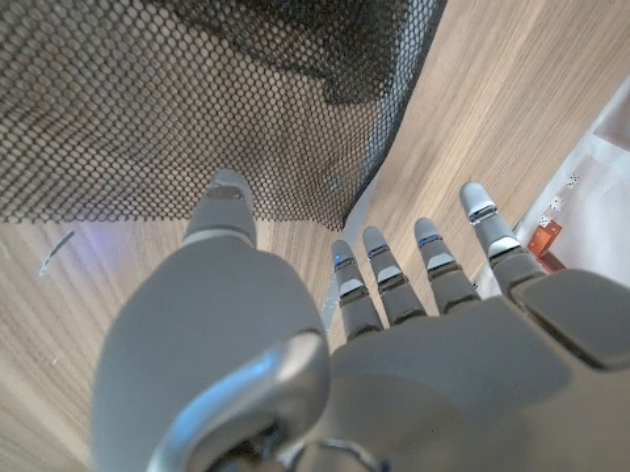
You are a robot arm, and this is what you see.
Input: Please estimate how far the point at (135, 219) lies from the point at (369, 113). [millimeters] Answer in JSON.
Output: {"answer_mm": 159}
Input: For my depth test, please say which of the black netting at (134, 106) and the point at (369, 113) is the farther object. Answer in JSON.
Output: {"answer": "point at (369, 113)"}
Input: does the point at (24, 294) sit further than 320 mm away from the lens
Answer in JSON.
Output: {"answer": false}
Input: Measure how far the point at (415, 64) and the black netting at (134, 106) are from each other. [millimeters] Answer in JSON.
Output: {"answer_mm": 159}
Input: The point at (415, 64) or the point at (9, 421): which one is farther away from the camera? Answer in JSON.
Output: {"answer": "point at (9, 421)"}
